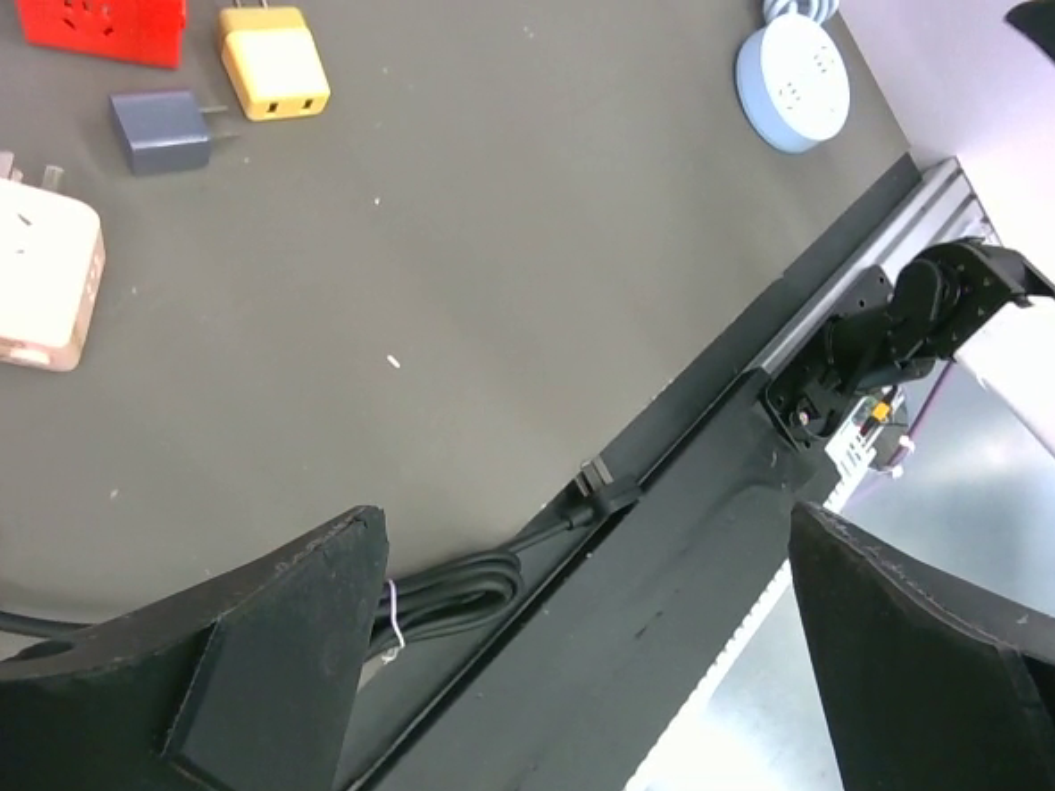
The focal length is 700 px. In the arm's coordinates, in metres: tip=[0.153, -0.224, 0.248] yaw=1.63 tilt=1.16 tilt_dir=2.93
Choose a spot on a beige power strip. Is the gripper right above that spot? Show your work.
Beige power strip: at (49, 233)
Going straight down, the gripper lands at: (343, 551)
Gap right in the picture ≈ -0.129 m
Gap up in the picture ≈ 0.113 m
Picture right, in the arm's axes = (cos(yaw), sin(yaw)) = (cos(1.63), sin(1.63)) = (-0.059, 0.998)
Picture up, in the arm's axes = (-sin(yaw), cos(yaw)) = (-0.998, -0.059)
Move = gap right × picture right + gap up × picture up = -0.129 × (-0.059, 0.998) + 0.113 × (-0.998, -0.059) = (-0.105, -0.135) m
New position = tip + move = (0.153, -0.224) + (-0.105, -0.135) = (0.048, -0.359) m
Length of the move = √((-0.105)² + (-0.135)²) = 0.171 m
Lined up (within 0.02 m)? 0.171 ≥ 0.02, so no
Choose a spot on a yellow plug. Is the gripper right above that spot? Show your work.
Yellow plug: at (272, 61)
Going straight down, the gripper lands at: (343, 551)
Gap right in the picture ≈ -0.058 m
Gap up in the picture ≈ 0.236 m
Picture right, in the arm's axes = (cos(yaw), sin(yaw)) = (cos(1.63), sin(1.63)) = (-0.059, 0.998)
Picture up, in the arm's axes = (-sin(yaw), cos(yaw)) = (-0.998, -0.059)
Move = gap right × picture right + gap up × picture up = -0.058 × (-0.059, 0.998) + 0.236 × (-0.998, -0.059) = (-0.232, -0.072) m
New position = tip + move = (0.153, -0.224) + (-0.232, -0.072) = (-0.079, -0.296) m
Length of the move = √((-0.232)² + (-0.072)²) = 0.243 m
Lined up (within 0.02 m)? 0.243 ≥ 0.02, so no
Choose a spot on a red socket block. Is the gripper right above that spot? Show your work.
Red socket block: at (132, 31)
Going straight down, the gripper lands at: (343, 551)
Gap right in the picture ≈ -0.116 m
Gap up in the picture ≈ 0.228 m
Picture right, in the arm's axes = (cos(yaw), sin(yaw)) = (cos(1.63), sin(1.63)) = (-0.059, 0.998)
Picture up, in the arm's axes = (-sin(yaw), cos(yaw)) = (-0.998, -0.059)
Move = gap right × picture right + gap up × picture up = -0.116 × (-0.059, 0.998) + 0.228 × (-0.998, -0.059) = (-0.221, -0.129) m
New position = tip + move = (0.153, -0.224) + (-0.221, -0.129) = (-0.068, -0.353) m
Length of the move = √((-0.221)² + (-0.129)²) = 0.256 m
Lined up (within 0.02 m)? 0.256 ≥ 0.02, so no
